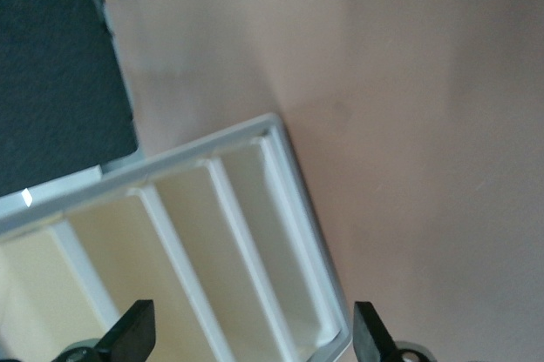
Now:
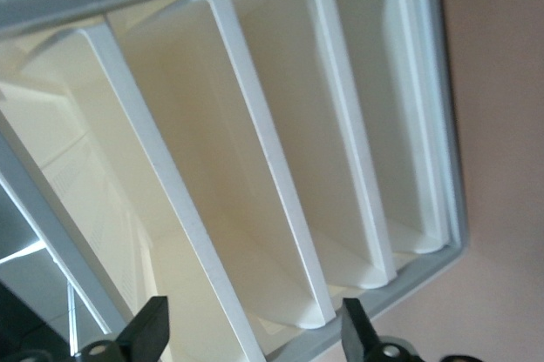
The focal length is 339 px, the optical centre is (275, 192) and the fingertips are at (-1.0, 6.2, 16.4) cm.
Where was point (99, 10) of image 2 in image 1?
[62, 213]
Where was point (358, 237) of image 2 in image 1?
[270, 340]
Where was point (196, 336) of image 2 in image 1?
out of view
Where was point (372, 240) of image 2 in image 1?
[280, 342]
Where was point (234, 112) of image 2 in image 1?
[161, 259]
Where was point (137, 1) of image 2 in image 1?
[88, 202]
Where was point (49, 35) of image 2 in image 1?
[20, 233]
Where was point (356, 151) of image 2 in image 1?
[256, 275]
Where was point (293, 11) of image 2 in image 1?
[199, 182]
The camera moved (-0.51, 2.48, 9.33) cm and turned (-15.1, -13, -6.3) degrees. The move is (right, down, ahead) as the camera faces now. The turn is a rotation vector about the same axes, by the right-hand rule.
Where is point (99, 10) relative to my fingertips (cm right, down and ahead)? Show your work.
Same point in image 1: (62, 213)
Lens distortion: small
Corrected for the turn = (62, 213) rotated by (15.1, 13, 6.3) degrees = (157, 107)
Disparity in y = 107 - 10 = 97 px
Pixels from centre = 107 - 192 = -85 px
Depth = (focal length * move down - pixels from centre * move ahead) / disparity = (339 * 2.48 - (-85) * 9.33) / 97 = (840.72 - (-793.05)) / 97 = 1633.77 / 97 = 16.8 cm
Right of the camera: about -8.8 cm
Down from the camera: about -9.2 cm
Offset = (right, down, depth) - fingertips = (-8.8, -9.2, 16.8) - (-1.0, 6.2, 16.4) = (-7.8, -15.4, 0.4) cm
Between the fingers? no
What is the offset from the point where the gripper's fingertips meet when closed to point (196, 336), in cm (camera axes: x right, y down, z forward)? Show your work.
Same point in image 1: out of view, so can't triangulate
Estimated depth: about 29.5 cm
Right of the camera = (x - centre x) * depth / focal length = (196 - 275) * 29.5 / 339 = -6.9 cm
Down from the camera = (y - centre y) * depth / focal length = (336 - 192) * 29.5 / 339 = 12.5 cm
Offset = (right, down, depth) - fingertips = (-6.9, 12.5, 29.5) - (-1.0, 6.2, 16.4) = (-5.9, 6.3, 13.1) cm
Between the fingers? no
